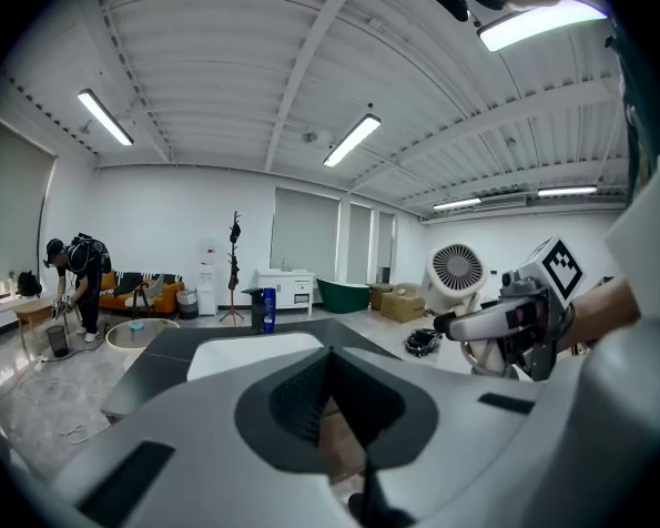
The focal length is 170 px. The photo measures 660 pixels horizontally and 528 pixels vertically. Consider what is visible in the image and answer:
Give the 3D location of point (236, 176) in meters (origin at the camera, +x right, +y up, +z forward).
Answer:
(-1.687, 1.599, 2.626)

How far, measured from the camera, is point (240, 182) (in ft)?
8.75

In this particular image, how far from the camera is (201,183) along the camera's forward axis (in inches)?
92.25

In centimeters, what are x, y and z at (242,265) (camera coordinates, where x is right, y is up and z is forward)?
(-155.5, -2.4, 276.6)

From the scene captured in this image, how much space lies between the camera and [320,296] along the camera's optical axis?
3293 mm

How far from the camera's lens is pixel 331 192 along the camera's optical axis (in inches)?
138.18

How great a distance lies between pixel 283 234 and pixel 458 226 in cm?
453.3

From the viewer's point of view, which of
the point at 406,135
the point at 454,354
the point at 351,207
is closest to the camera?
the point at 454,354

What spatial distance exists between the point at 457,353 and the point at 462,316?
1.25 meters

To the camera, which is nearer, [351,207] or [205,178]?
[205,178]

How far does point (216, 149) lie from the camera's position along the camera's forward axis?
82.64 inches

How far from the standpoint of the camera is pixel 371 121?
1.35 metres

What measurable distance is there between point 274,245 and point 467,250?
10.337 ft

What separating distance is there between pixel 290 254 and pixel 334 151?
1.97 metres

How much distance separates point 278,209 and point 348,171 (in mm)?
1528

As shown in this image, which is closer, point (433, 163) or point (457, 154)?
point (457, 154)

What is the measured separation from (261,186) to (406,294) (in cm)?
336.3

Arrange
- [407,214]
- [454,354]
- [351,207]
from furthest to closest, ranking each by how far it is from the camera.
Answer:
1. [407,214]
2. [351,207]
3. [454,354]

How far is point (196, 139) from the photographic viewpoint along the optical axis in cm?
174.5

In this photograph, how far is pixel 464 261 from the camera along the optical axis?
0.545 ft

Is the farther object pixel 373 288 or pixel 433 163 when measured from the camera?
pixel 373 288

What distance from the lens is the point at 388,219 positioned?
4.32 meters

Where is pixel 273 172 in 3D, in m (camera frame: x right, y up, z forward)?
(-1.012, 1.658, 2.725)
